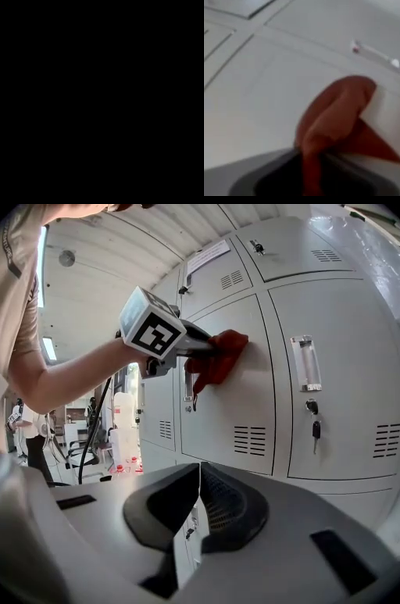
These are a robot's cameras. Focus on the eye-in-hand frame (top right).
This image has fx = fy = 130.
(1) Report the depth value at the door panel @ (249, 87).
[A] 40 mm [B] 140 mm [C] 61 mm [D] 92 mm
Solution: B
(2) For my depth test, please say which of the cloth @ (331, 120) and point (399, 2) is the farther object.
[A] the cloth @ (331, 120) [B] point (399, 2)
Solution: B
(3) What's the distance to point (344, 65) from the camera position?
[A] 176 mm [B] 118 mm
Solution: A
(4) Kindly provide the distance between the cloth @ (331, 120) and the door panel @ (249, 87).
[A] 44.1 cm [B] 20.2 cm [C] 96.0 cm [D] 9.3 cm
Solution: D
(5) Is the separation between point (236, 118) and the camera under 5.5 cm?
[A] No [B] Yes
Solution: A
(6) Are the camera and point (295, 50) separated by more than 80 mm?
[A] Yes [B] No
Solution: A
